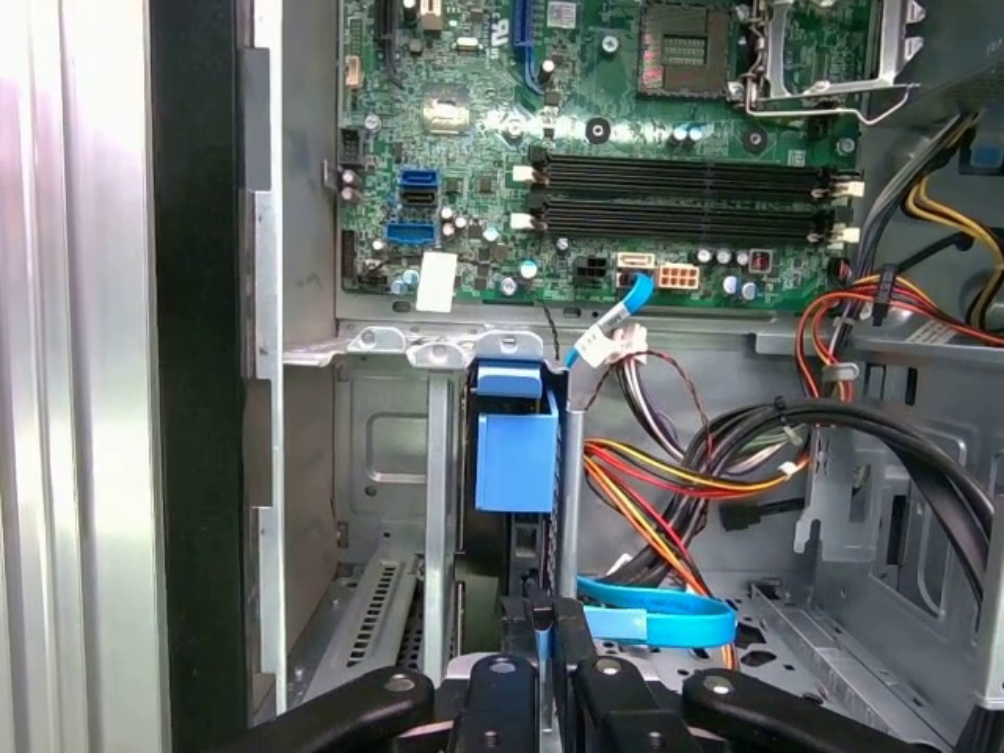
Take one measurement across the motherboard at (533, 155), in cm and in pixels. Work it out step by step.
True size ≈ 24.1 cm
Opposite edges: (339, 155), (854, 155)
Size in the image = 854 − 339 = 515 px
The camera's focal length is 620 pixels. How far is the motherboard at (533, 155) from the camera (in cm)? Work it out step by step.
Distance from the camera = focal length × true size ÷ size in the image = 620 × 24.1 ÷ 515 = 29.0 cm
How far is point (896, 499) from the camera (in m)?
0.32
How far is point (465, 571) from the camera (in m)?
0.17
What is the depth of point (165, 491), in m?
0.15
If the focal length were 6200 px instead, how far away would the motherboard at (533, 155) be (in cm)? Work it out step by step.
Distance from the camera = focal length × true size ÷ size in the image = 6200 × 24.1 ÷ 515 = 290.1 cm
